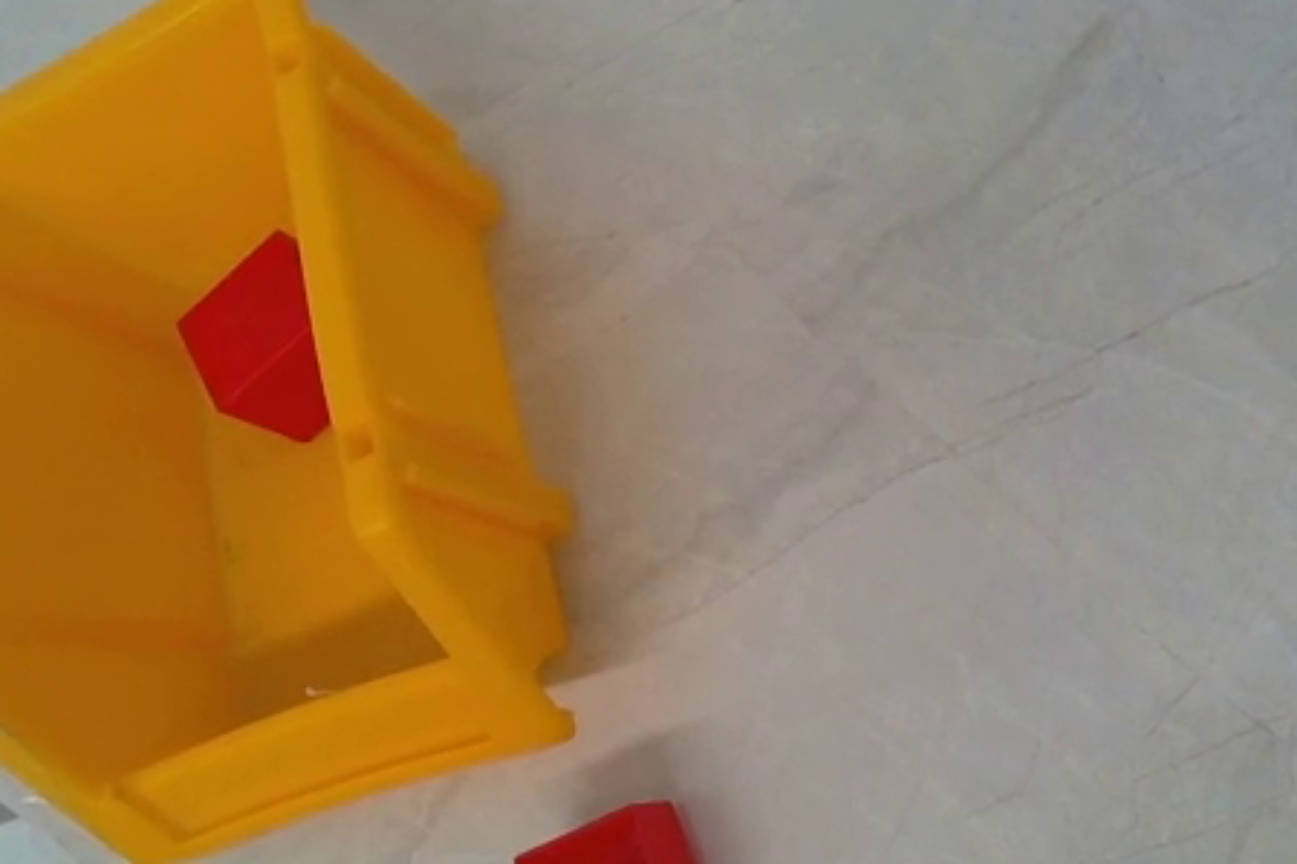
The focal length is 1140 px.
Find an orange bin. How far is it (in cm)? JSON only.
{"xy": [402, 420], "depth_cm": 22.0}
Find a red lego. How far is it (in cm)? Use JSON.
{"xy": [258, 342], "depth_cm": 28.3}
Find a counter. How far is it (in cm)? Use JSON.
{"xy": [1151, 420], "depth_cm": 23.6}
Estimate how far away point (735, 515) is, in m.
0.27
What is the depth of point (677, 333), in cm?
28.0
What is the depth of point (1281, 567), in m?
0.22
